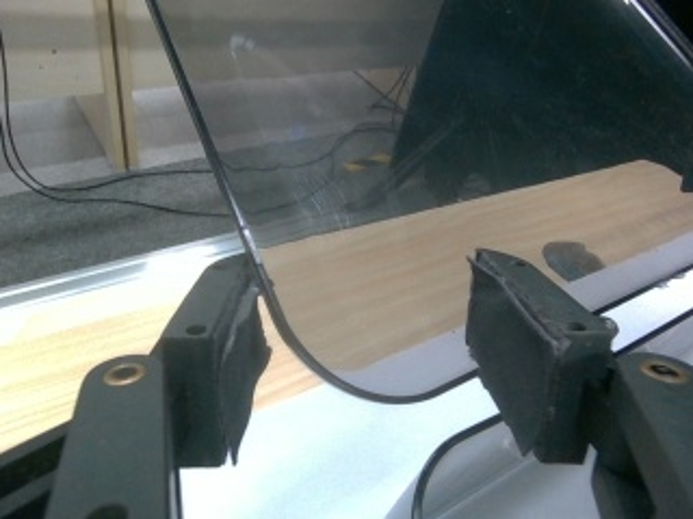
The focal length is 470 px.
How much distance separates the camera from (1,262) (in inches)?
39.15

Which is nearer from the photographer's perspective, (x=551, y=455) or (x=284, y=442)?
(x=551, y=455)

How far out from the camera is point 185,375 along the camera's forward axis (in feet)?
0.24

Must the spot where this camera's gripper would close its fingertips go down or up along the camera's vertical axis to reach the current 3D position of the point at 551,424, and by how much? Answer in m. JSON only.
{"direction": "down", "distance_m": 0.018}

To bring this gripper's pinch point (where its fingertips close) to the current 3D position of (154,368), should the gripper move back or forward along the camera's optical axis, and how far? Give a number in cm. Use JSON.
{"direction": "back", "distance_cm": 4.6}

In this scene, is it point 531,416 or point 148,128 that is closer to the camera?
point 531,416

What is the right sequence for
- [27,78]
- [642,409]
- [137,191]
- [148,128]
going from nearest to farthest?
1. [642,409]
2. [27,78]
3. [137,191]
4. [148,128]

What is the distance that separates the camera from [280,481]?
167 millimetres

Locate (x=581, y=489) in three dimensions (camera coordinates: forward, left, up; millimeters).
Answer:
(193, -94, -93)

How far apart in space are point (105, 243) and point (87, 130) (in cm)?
49.4

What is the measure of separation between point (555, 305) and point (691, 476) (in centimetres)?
3.5

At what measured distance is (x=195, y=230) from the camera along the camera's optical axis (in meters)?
1.22

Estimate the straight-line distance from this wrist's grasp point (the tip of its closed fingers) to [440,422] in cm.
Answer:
11.1

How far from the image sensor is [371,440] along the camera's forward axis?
0.19 meters

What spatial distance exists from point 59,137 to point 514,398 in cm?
157.0

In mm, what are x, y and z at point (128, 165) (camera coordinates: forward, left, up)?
(1303, 622, 269)

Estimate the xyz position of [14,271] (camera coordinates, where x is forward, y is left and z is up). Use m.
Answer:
(0.989, 0.733, -0.026)

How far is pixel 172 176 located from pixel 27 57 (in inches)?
17.99

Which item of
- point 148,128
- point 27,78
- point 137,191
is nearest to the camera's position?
point 27,78

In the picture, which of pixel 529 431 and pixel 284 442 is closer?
pixel 529 431

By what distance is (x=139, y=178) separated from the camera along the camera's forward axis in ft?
4.24

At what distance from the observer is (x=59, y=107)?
141.3 cm

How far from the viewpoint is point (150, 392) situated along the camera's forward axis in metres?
0.06

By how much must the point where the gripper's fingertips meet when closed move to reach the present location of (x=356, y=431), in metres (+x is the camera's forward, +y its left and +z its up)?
(0.074, -0.001, -0.061)

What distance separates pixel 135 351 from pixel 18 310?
2.50 inches

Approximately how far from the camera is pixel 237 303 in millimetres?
87

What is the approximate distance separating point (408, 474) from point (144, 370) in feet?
0.46
